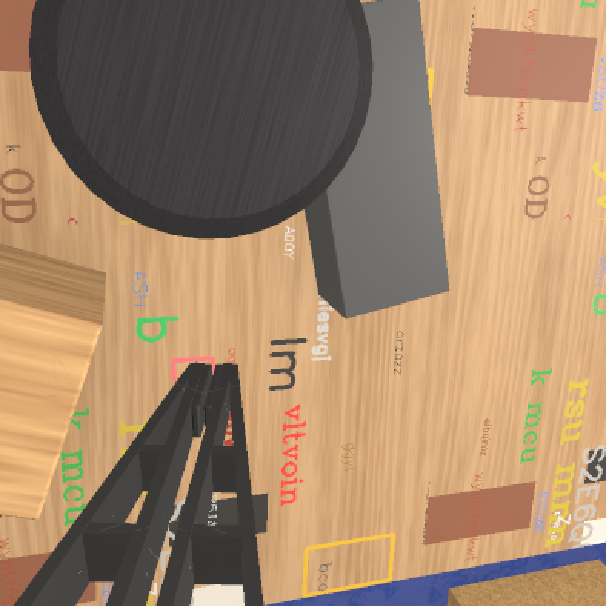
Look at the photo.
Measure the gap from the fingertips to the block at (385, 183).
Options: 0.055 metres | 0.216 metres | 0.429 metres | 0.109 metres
0.109 metres
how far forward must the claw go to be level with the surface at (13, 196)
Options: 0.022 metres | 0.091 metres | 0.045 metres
0.091 metres
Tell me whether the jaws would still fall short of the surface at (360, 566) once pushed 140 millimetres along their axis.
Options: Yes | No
No
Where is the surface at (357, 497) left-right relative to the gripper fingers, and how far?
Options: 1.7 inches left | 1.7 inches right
1.7 inches right
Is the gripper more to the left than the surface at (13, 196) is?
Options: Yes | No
No
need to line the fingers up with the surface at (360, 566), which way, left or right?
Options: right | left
right
